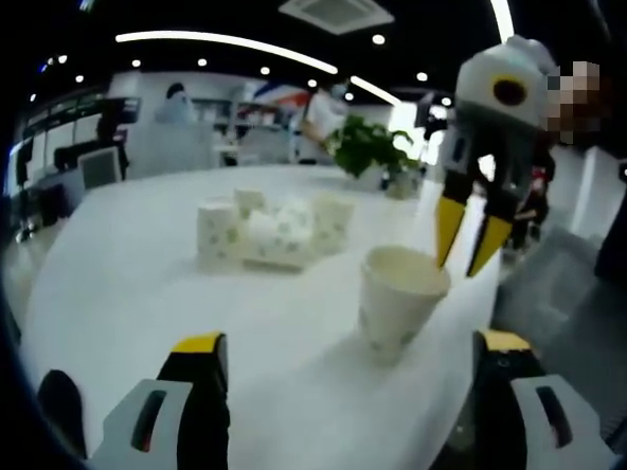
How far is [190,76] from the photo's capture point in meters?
3.367

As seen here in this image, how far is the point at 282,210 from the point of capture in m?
0.352

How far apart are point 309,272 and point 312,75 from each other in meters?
6.368

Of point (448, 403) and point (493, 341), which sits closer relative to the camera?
point (493, 341)

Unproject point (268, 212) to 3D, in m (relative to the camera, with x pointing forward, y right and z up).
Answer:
(0.361, -0.073, 0.037)

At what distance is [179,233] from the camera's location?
0.363 meters

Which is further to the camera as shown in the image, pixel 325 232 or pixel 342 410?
pixel 325 232

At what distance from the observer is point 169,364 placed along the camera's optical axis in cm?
6.9

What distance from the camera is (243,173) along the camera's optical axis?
98.7cm

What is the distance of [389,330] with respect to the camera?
0.153 m

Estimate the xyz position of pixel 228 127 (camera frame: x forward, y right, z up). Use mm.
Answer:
(4356, -1951, 2354)

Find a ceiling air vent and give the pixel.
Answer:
[336,4]

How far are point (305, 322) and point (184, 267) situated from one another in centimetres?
18.5

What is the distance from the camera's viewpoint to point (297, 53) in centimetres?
304.7

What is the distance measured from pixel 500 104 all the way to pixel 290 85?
20.132ft

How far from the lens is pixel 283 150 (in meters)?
2.847

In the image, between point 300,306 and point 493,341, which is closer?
point 493,341

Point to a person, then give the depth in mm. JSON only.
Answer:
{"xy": [175, 103], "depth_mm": 1635}

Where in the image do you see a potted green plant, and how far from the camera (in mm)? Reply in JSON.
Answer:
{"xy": [365, 146], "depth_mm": 756}

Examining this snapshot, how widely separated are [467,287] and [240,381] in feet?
1.110

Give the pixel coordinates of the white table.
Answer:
(141,286)
